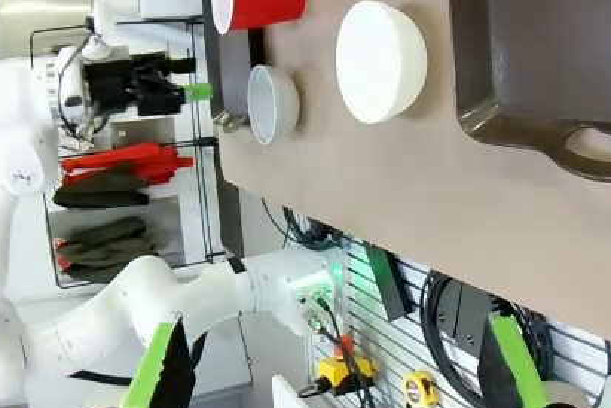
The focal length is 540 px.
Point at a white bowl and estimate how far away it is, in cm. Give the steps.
Location: (271, 93)
Endpoints: (273, 67), (273, 140)
Size in pixels = 140 - 67 = 73 px
Real size ≈ 9.9 cm
Depth = focal length * real size / size in pixels = 540 * 9.9 / 73 = 73.2 cm
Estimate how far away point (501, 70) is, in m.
0.397
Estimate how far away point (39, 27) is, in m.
3.543
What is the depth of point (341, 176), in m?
0.671
